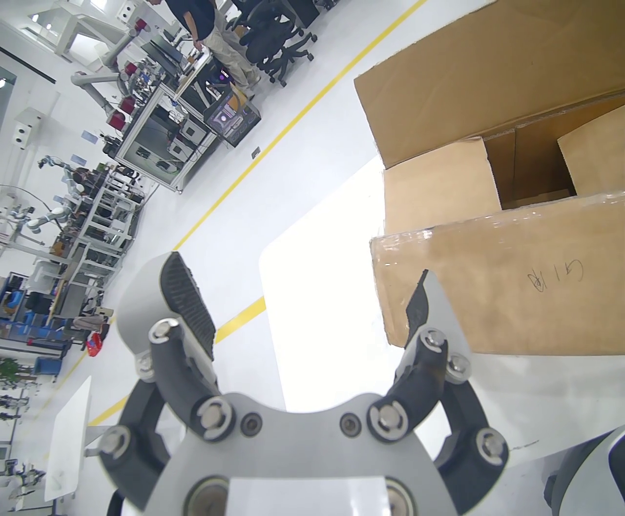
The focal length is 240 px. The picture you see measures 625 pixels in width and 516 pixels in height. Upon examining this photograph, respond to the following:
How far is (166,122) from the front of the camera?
9.955ft

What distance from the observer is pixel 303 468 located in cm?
5.2

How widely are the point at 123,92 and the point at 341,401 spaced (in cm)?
431.2

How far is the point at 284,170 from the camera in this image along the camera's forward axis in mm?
1908

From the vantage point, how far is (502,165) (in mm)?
301

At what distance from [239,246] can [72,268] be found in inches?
171.48

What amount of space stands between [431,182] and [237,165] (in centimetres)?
254.1

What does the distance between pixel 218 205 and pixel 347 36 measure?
2.024 meters

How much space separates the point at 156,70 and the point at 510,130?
3.517 meters

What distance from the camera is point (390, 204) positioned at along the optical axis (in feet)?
0.982

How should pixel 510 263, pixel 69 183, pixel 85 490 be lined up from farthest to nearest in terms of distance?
pixel 69 183
pixel 85 490
pixel 510 263

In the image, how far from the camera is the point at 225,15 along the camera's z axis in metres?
2.729

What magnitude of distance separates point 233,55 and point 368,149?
2436mm

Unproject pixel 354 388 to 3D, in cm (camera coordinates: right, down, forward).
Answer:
(9.1, 23.2, 41.5)

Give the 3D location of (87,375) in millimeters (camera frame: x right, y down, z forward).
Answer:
(-3299, 1755, 3320)

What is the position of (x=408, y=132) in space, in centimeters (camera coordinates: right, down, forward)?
(13.5, -16.3, 29.2)

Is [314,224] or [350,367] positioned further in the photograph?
[314,224]

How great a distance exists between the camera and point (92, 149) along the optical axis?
508.0 centimetres

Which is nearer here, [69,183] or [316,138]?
[316,138]

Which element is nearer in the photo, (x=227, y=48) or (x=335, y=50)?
(x=335, y=50)

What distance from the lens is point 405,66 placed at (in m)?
0.252

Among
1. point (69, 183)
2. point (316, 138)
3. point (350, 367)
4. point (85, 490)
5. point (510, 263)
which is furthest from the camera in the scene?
point (69, 183)

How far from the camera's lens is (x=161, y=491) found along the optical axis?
0.166ft
